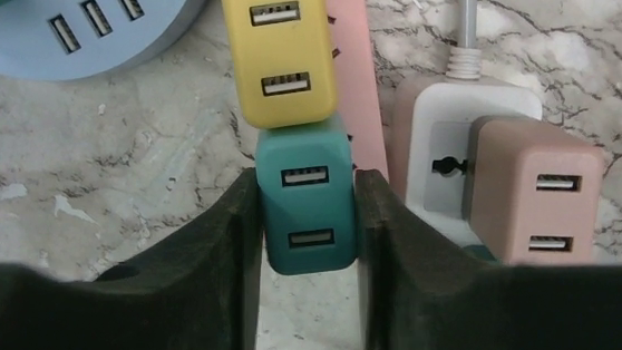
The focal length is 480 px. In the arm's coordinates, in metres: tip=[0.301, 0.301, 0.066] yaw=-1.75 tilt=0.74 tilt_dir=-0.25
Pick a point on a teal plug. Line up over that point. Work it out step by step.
Teal plug: pixel (303, 152)
Spot straight below the gripper: (313, 178)
Gap right in the picture ≈ -0.002 m
Gap up in the picture ≈ 0.013 m
Picture right, in the arm's axes = (cos(yaw), sin(yaw)) = (cos(-1.75), sin(-1.75)) = (-0.178, -0.984)
Picture up, in the arm's axes = (-sin(yaw), cos(yaw)) = (0.984, -0.178)
Move = gap right × picture right + gap up × picture up = -0.002 × (-0.178, -0.984) + 0.013 × (0.984, -0.178) = (0.013, 0.000) m
Target = tip + move = (0.301, 0.301) + (0.013, 0.000) = (0.314, 0.301) m
Distance to move = √(0.013² + 0.000²) = 0.013 m
Already lined up (within 0.02 m)? 0.013 < 0.02, so yes
